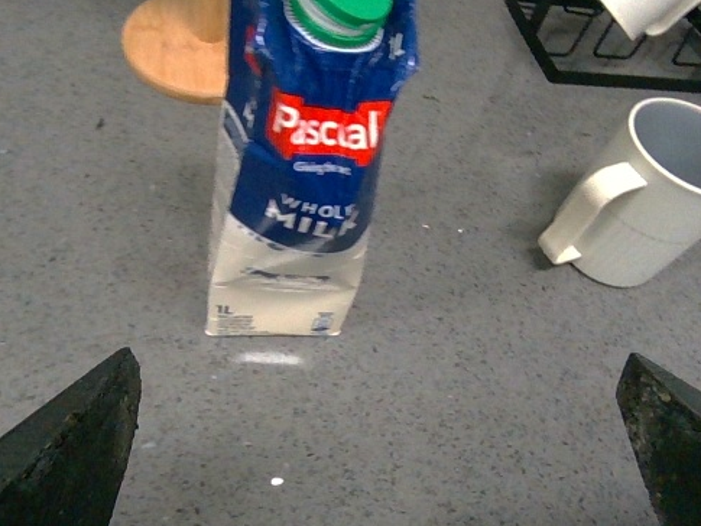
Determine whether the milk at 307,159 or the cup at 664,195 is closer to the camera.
The milk.
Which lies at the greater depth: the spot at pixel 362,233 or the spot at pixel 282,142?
The spot at pixel 362,233.
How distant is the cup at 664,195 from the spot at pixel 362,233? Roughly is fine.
0.19 m.
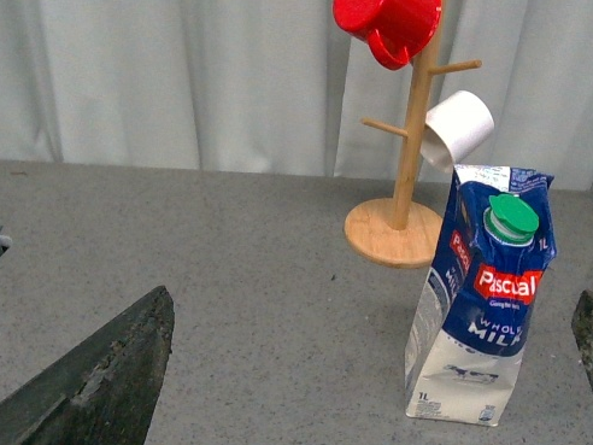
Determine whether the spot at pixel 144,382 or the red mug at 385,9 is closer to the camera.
The spot at pixel 144,382.
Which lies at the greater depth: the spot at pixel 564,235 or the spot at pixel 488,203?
The spot at pixel 564,235.
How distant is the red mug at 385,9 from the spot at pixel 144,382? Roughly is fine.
0.37 m.
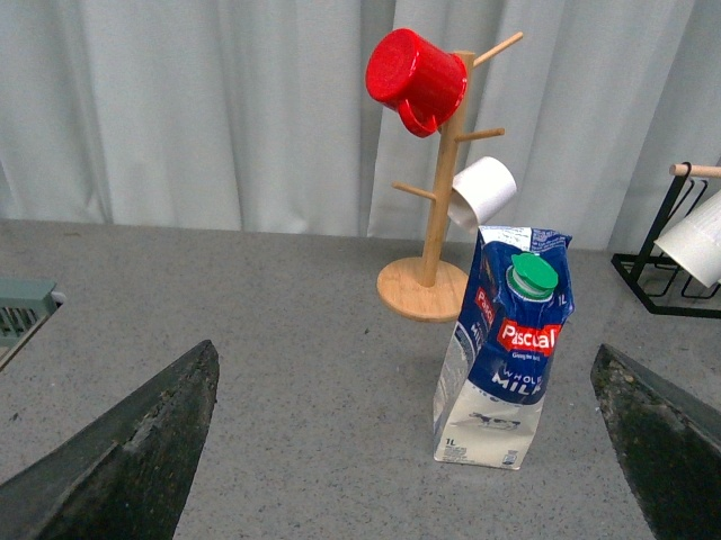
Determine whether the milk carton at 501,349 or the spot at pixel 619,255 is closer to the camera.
The milk carton at 501,349.
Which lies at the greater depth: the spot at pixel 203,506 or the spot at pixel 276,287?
The spot at pixel 276,287.
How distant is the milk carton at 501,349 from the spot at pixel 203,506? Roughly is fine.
0.25 m.
